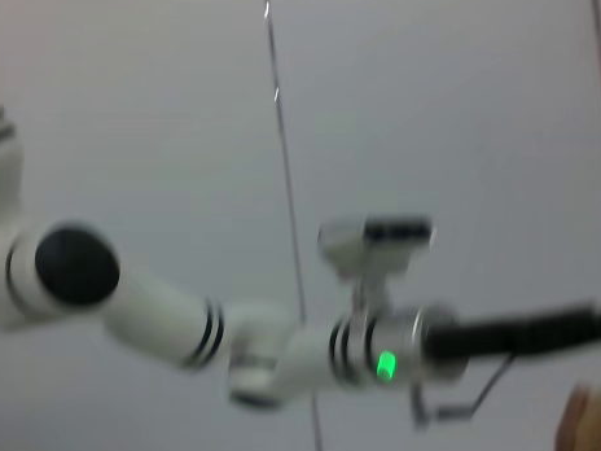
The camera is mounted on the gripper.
Say the depth of point (495, 230). Answer in a sentence. It's about 947 mm away.
Say the depth of point (430, 101). Answer in a sentence. It's about 946 mm away.
Say the depth of point (60, 297). Answer in a sentence. It's about 496 mm away.
Say the depth of point (249, 205). Answer in a sentence. It's about 905 mm away.
Say the depth of point (303, 12). Answer in a sentence. It's about 933 mm away.
Say the depth of point (323, 178). Answer in a sentence. It's about 920 mm away.
